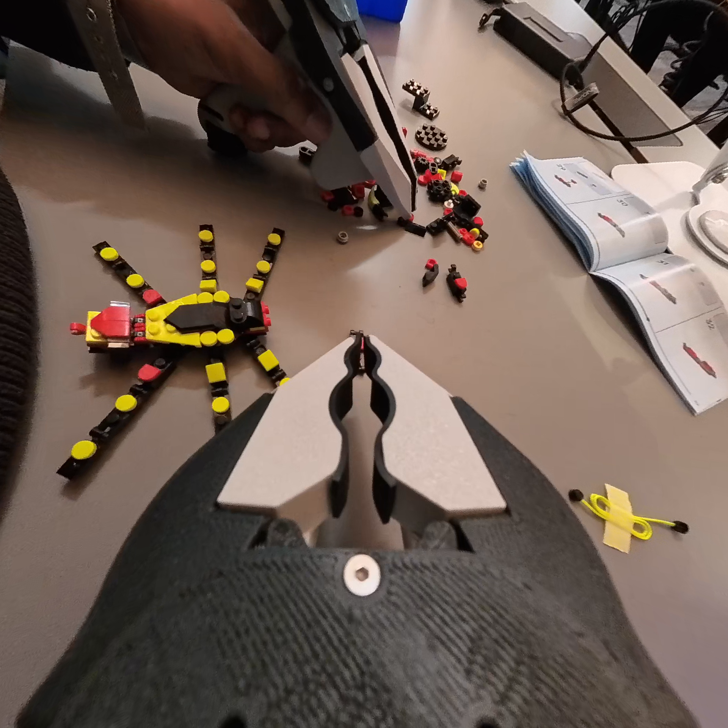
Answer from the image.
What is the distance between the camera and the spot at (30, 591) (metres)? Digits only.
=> 0.122
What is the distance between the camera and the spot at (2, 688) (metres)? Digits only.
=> 0.111
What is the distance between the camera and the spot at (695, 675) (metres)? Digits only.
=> 0.156
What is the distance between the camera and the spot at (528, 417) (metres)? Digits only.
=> 0.197
